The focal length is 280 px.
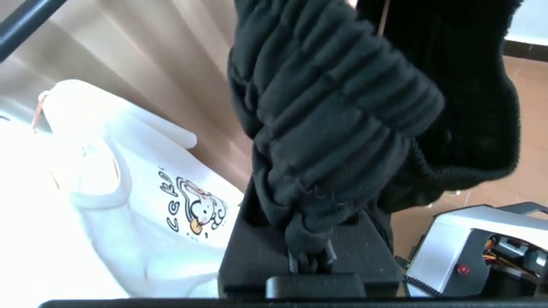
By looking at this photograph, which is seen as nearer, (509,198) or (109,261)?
(109,261)

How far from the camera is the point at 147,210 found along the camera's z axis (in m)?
0.446

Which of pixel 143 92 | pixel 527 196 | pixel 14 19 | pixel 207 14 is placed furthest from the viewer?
pixel 527 196

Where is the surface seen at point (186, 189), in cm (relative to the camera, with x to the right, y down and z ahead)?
(-19.1, 7.5, 60.8)

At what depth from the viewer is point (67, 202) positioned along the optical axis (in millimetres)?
303

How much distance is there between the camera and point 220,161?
0.954 m

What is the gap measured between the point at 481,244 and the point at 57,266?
1010mm

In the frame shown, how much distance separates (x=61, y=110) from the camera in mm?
408

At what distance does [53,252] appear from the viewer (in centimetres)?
26.9

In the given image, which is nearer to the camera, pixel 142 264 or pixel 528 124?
pixel 142 264

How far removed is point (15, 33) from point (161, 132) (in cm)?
39.2

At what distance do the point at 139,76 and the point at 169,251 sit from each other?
1.369 feet

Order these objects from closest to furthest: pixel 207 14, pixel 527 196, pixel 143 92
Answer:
1. pixel 143 92
2. pixel 207 14
3. pixel 527 196

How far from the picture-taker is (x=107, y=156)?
1.411ft

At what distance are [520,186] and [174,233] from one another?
4.200 ft

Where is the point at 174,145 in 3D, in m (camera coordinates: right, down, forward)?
(-0.252, -0.024, 0.704)

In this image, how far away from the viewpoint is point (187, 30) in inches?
26.18

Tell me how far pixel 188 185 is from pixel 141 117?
0.185m

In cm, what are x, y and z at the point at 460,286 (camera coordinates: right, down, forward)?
(54.0, 38.1, 79.9)

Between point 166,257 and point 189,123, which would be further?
point 189,123

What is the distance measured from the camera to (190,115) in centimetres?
82.1

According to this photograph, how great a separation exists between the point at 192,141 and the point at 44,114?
40.0 centimetres

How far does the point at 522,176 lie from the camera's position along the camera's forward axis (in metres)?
1.090
